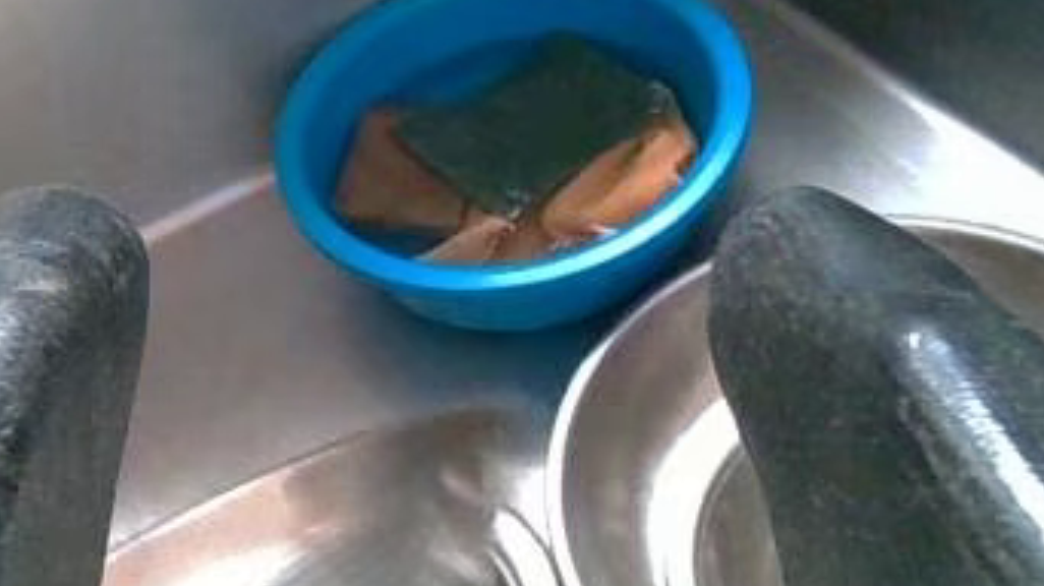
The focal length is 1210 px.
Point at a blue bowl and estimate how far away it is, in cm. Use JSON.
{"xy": [453, 32], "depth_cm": 45.4}
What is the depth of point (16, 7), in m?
0.403
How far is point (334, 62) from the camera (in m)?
0.444
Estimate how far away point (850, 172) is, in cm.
40.1
